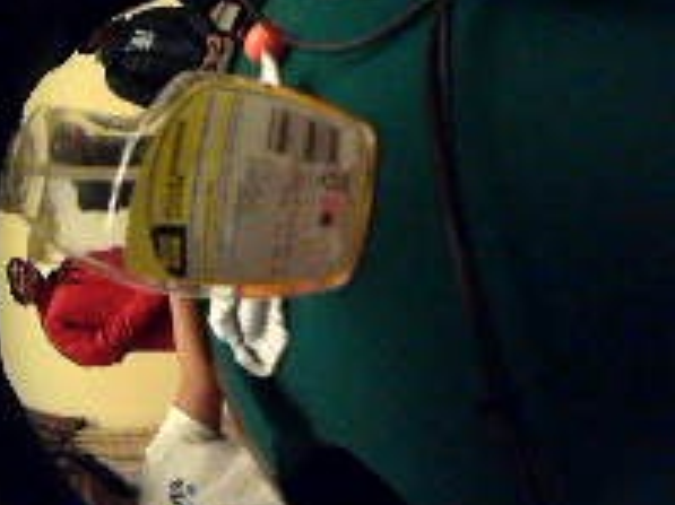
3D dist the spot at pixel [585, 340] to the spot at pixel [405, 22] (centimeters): 15.1
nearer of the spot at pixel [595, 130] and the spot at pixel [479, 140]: spot at pixel [595, 130]
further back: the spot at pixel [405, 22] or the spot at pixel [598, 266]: spot at pixel [405, 22]
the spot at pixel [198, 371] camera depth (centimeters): 38.3
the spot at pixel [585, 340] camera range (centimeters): 5.2
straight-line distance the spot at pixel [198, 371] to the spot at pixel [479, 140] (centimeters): 46.3
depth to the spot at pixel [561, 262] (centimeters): 5.9
